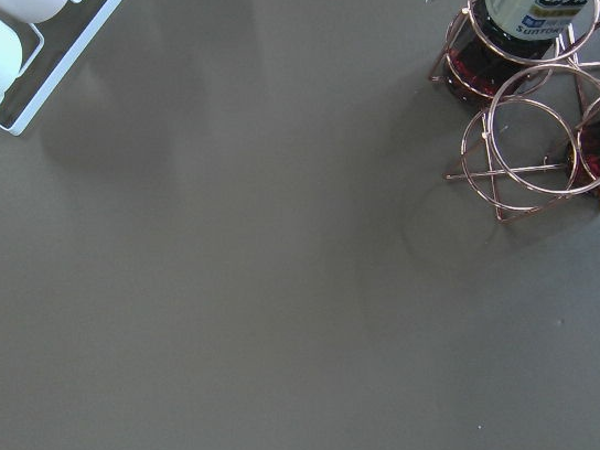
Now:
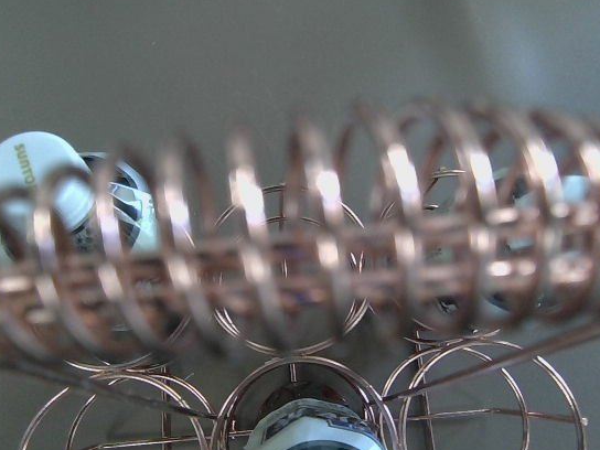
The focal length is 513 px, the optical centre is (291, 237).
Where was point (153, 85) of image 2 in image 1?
out of view
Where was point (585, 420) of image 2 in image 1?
out of view
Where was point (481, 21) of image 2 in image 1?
out of view
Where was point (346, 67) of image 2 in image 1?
out of view
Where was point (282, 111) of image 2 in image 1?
out of view
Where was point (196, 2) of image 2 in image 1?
out of view
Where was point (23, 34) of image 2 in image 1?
out of view
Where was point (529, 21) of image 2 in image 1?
out of view
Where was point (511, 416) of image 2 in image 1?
out of view
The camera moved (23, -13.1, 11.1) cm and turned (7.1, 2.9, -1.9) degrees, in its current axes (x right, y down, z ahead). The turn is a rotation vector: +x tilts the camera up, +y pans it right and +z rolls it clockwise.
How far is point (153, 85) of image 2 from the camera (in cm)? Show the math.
Same point in image 1: out of view, so can't triangulate
Estimated depth ≈ 40.3 cm
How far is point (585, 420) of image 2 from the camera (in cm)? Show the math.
Same point in image 1: out of view, so can't triangulate
Estimated depth ≈ 34.6 cm
